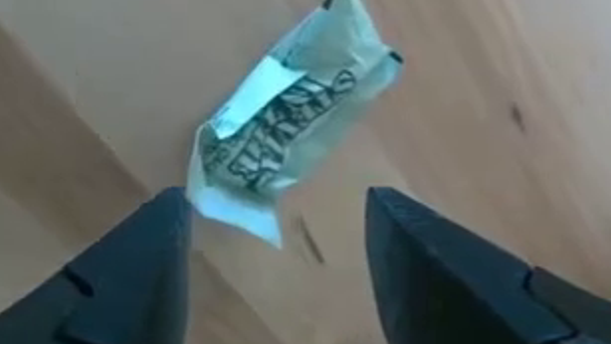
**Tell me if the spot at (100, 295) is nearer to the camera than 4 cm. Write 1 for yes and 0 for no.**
0

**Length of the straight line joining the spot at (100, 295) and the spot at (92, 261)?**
9 mm

